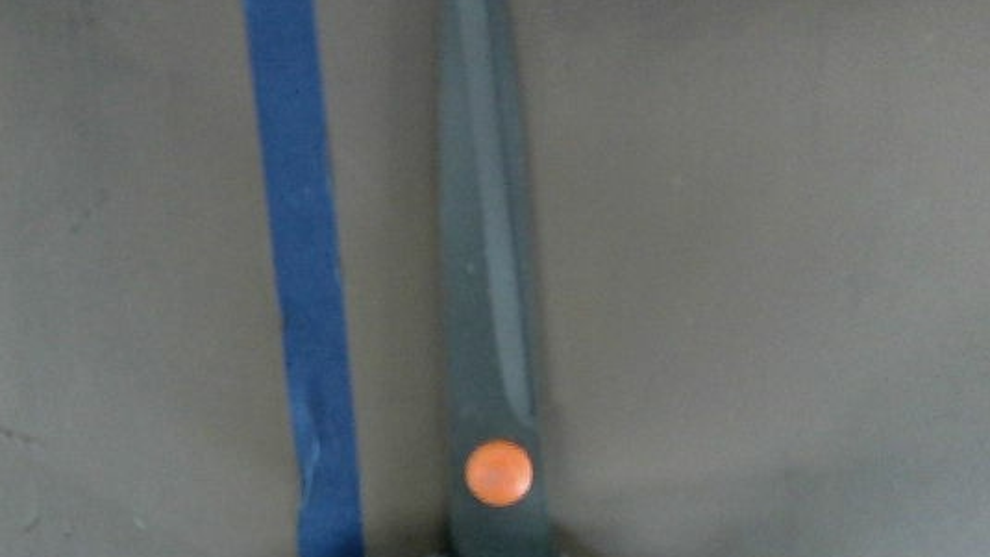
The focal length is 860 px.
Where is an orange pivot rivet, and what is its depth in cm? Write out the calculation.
Pixel: (500, 463)
Endpoints: (465, 472), (532, 472)
Span in the image = 532 - 465 = 67 px
True span ≈ 1.0 cm
Distance from the camera = focal length × true span / span in the image = 860 × 1.0 / 67 = 12.8 cm
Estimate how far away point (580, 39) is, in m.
0.124
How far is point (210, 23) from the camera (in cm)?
12.2
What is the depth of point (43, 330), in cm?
13.0
